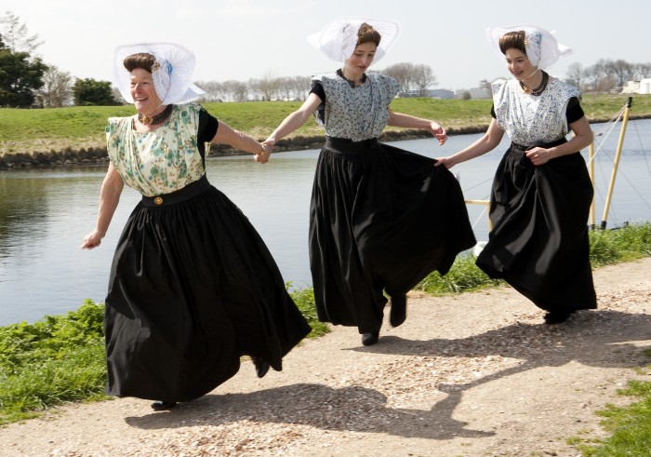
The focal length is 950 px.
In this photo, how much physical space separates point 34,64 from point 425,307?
4719cm

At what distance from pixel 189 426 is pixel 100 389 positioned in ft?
3.19

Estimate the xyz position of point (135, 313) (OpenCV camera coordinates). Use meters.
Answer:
(-0.97, 0.43, 4.86)

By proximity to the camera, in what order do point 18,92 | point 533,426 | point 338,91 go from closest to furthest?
point 533,426
point 338,91
point 18,92

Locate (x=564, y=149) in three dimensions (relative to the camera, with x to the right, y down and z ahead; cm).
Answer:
(147, -49, 588)

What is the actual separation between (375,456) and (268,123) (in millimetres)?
38608

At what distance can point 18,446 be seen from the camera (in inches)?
182

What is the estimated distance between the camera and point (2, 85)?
163 ft

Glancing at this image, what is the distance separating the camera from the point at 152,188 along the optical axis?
495cm

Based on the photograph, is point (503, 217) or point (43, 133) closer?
point (503, 217)

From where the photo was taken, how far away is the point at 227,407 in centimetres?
503

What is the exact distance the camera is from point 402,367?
18.1 ft

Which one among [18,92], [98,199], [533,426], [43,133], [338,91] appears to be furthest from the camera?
[18,92]

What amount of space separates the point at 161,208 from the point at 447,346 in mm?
2079

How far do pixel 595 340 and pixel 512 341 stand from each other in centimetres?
50

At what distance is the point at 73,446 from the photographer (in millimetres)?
4594

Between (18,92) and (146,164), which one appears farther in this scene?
(18,92)

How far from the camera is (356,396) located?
506 cm

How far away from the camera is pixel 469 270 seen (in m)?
8.01

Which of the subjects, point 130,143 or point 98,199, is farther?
point 98,199

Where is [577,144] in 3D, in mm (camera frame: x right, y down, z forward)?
(1554, -517, 5871)

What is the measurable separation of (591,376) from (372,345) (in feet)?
5.10

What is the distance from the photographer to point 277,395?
5.21 m
